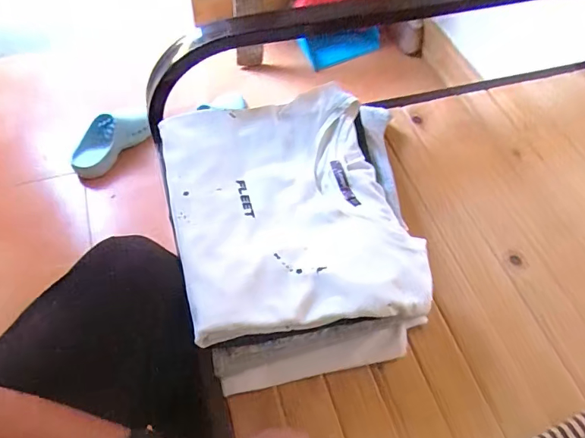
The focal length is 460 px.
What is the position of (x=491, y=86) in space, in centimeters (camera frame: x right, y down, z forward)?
(32.5, -21.6, 74.6)

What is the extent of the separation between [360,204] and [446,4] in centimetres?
33.0

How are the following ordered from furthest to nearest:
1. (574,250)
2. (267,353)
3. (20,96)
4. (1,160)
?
(20,96) → (1,160) → (574,250) → (267,353)

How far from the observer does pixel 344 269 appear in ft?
1.44

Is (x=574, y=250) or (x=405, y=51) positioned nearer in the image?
(x=574, y=250)

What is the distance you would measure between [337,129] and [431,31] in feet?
3.23

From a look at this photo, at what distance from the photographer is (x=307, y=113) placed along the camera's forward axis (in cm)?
57.3

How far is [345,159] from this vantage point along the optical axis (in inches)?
20.97

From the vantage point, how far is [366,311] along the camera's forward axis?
419mm

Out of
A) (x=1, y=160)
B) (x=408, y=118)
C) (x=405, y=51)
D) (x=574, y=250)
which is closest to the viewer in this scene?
(x=574, y=250)

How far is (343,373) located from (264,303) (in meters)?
0.12

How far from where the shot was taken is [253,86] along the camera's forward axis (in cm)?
141.8

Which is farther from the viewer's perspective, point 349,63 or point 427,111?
point 349,63

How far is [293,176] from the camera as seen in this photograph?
524mm

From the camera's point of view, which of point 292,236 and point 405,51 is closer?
point 292,236

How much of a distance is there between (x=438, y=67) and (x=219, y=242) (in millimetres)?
1226

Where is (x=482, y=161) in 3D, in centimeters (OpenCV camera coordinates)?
(26.5, -8.1, 63.5)

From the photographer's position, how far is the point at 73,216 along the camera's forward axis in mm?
1078

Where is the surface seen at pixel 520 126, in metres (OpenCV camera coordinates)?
(0.339, -0.137, 0.680)

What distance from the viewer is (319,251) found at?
457 millimetres

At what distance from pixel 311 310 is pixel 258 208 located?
0.13 metres

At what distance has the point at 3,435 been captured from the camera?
0.30 meters

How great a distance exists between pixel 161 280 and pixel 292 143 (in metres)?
0.23
